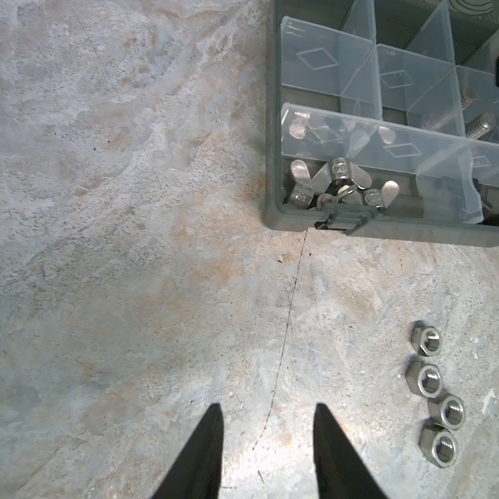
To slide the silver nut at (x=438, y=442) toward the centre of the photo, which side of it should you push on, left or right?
Right
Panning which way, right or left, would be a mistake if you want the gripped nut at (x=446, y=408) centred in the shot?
Left
